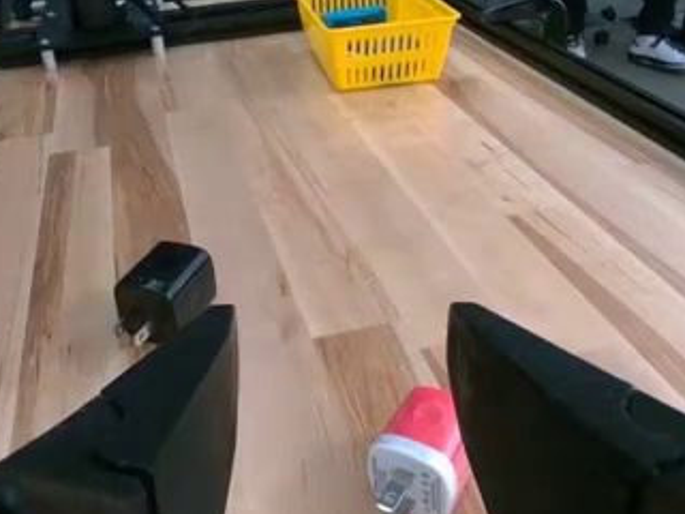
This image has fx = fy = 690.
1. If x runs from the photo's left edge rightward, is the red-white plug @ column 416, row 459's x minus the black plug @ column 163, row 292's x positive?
yes
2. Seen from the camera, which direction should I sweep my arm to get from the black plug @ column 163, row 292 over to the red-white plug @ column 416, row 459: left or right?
right
